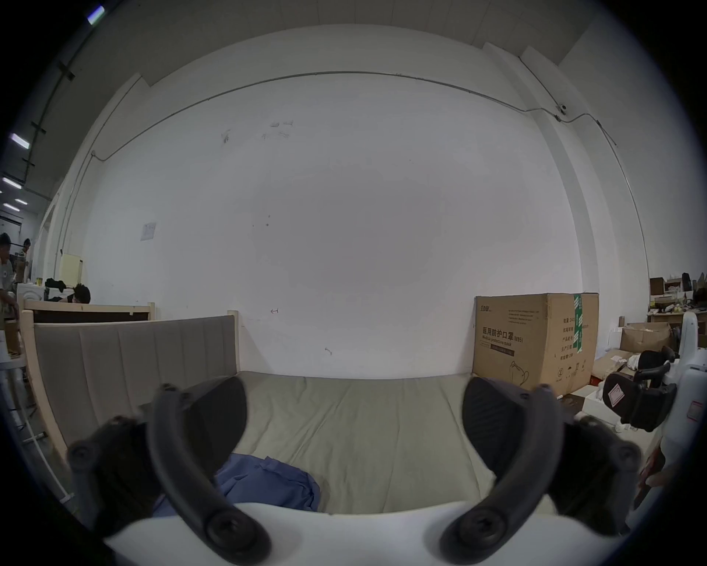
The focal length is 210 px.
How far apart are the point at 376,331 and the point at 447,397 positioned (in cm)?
54.3

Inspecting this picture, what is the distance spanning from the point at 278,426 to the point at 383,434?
1.207 feet

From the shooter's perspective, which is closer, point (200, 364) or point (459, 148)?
point (200, 364)

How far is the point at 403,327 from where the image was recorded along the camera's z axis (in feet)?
3.935

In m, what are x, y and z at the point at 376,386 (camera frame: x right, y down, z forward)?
(0.118, 0.545, 1.024)

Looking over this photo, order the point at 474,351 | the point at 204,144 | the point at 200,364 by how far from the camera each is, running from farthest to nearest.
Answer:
the point at 204,144 → the point at 474,351 → the point at 200,364

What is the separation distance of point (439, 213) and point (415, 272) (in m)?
0.443

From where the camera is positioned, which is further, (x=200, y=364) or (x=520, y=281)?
(x=520, y=281)

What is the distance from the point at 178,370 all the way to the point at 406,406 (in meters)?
0.976

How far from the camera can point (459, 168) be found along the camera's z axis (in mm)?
1284

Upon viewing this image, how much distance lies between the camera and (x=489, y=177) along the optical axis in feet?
4.192

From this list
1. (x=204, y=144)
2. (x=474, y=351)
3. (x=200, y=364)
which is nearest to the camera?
(x=200, y=364)

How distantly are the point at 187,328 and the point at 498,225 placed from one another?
1.949 metres

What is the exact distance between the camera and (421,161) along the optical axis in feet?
4.224

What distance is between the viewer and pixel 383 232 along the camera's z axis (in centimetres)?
124.6

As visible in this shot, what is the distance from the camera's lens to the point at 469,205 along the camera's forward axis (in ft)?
4.141

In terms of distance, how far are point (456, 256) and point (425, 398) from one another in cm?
86.9

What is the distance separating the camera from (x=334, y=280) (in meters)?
1.220

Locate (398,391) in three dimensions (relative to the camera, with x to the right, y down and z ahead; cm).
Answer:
(22.2, 54.1, 94.7)

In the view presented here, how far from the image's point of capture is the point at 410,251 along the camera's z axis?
4.060 feet

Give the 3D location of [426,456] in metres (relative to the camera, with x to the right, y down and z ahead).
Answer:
(0.211, 0.500, 0.448)

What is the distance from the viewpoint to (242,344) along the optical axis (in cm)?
118.0
